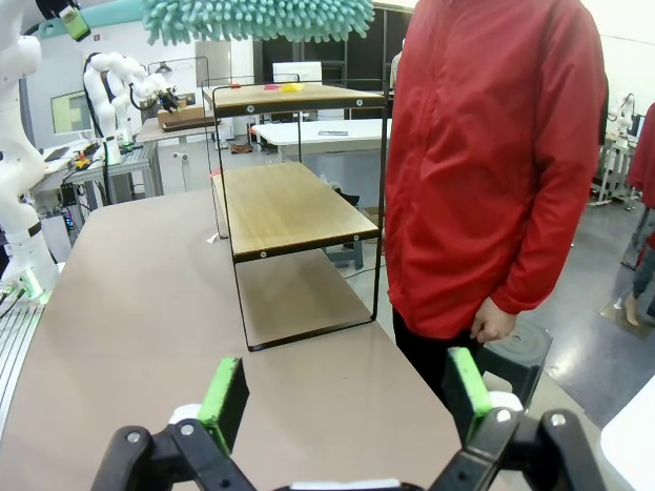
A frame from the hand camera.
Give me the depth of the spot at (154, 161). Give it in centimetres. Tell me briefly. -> The depth of the spot at (154, 161) is 241.8 centimetres.
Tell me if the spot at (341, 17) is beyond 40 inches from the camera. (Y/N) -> N
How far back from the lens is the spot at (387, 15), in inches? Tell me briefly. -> The z-distance from the camera to the spot at (387, 15) is 281.9 inches.
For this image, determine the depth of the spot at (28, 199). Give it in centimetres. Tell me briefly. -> The spot at (28, 199) lies at roughly 194.9 centimetres from the camera.
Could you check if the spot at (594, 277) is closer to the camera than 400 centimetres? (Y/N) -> Y
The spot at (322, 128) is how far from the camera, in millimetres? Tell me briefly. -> The spot at (322, 128) lies at roughly 2198 millimetres from the camera.
